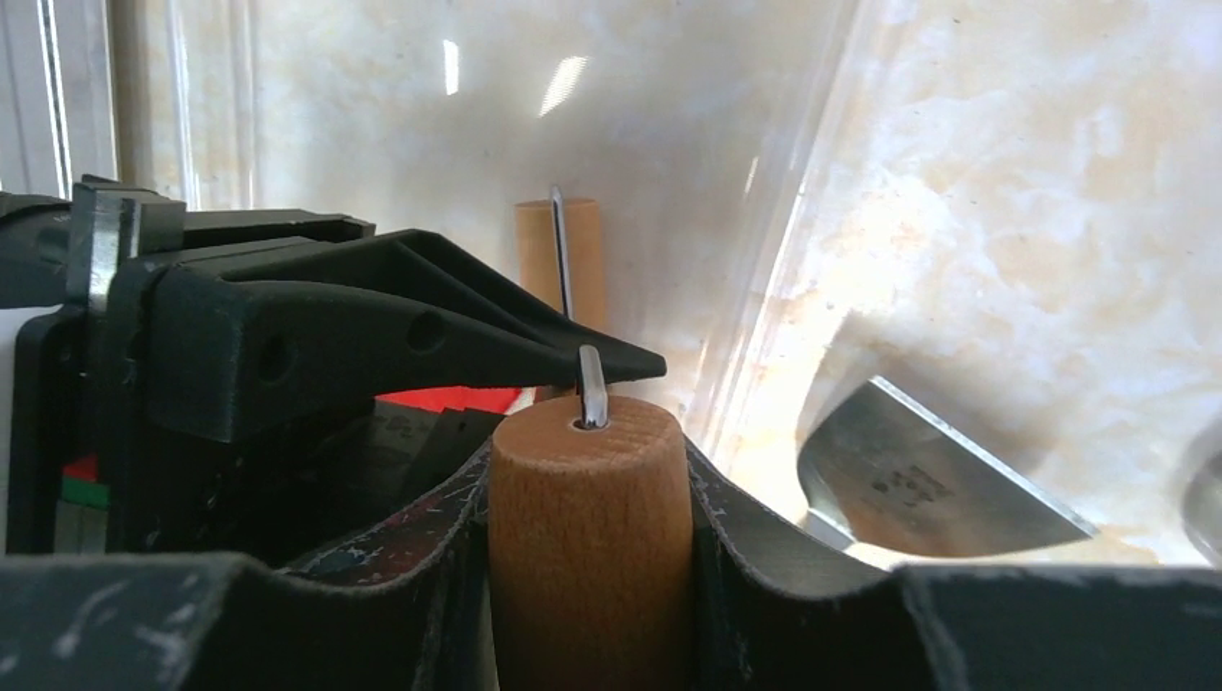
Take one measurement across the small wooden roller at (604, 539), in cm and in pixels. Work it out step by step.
Actual size ≈ 3.0 cm
Edges: (489, 539), (692, 539)
Apparent size = 692 - 489 = 203 px
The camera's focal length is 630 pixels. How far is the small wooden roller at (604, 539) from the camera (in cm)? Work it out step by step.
Depth = focal length · actual size / apparent size = 630 · 3.0 / 203 = 9.3 cm
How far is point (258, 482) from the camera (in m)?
0.124
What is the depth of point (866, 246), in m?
0.220
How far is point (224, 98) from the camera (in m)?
0.258
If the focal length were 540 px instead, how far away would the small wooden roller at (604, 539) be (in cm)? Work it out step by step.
Depth = focal length · actual size / apparent size = 540 · 3.0 / 203 = 8.0 cm
